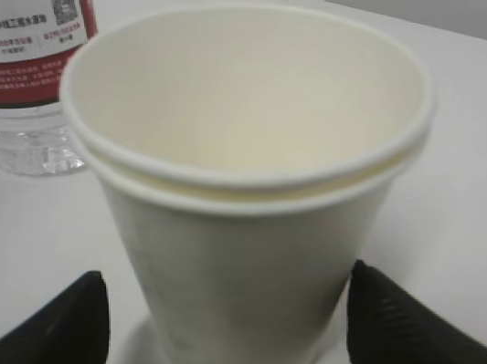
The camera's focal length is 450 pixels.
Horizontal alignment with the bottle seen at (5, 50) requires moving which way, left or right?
For alignment with the bottle seen at (5, 50), the direction of travel is left.
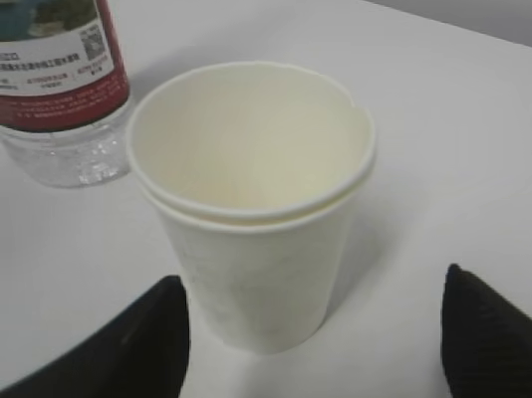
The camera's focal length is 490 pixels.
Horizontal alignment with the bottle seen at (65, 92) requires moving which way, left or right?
For alignment with the bottle seen at (65, 92), the direction of travel is left.
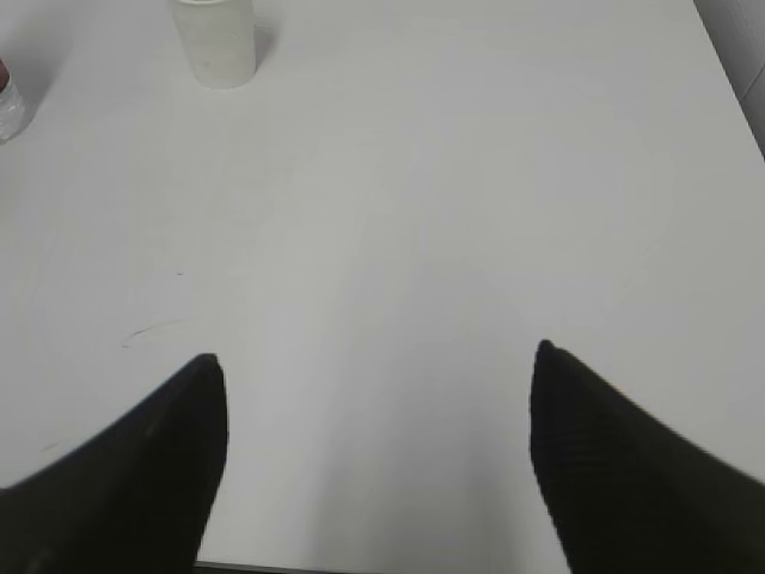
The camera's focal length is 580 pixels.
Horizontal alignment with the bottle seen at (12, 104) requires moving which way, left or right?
For alignment with the bottle seen at (12, 104), the direction of travel is left.
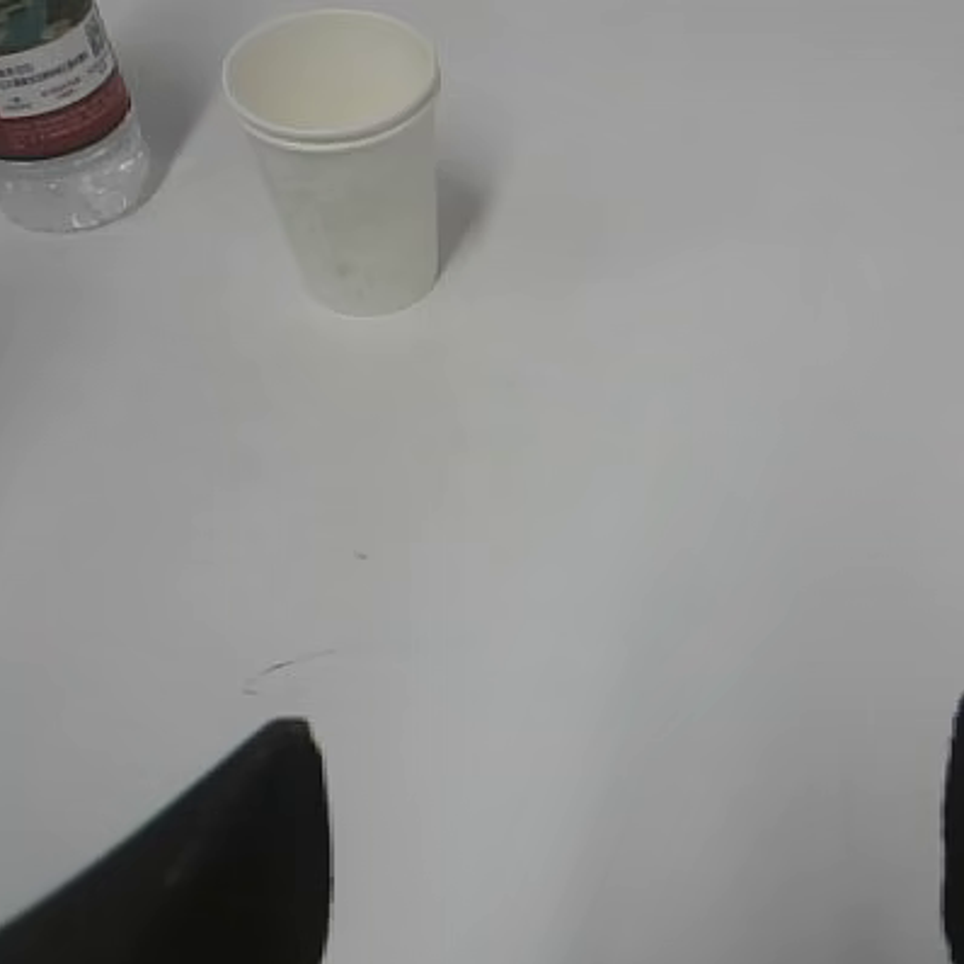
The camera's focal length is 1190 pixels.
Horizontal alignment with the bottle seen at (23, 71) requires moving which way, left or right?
For alignment with the bottle seen at (23, 71), the direction of travel is left.
